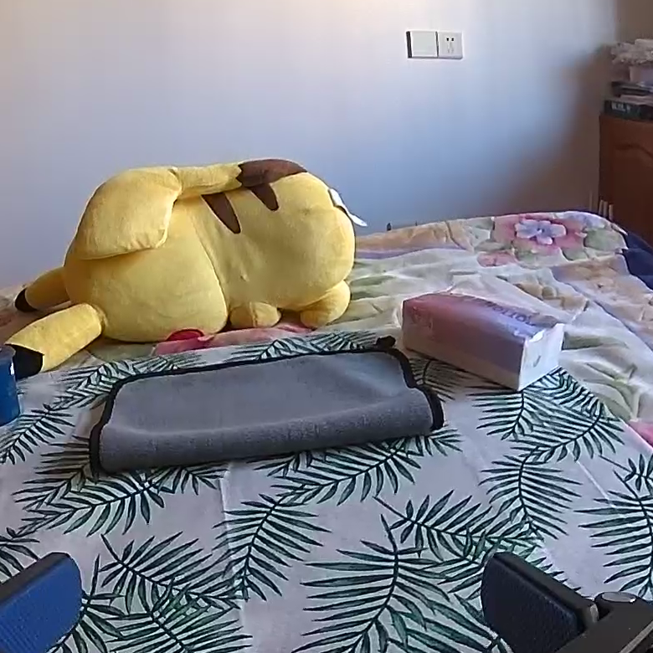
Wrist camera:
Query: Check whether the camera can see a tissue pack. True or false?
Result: True.
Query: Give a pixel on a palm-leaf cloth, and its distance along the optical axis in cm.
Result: (280, 555), 40 cm
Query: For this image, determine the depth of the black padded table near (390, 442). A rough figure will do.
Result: This photo doesn't show any black padded table.
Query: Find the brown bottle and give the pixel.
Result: The camera can't see the brown bottle from here.
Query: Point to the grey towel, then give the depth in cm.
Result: (266, 412), 54 cm
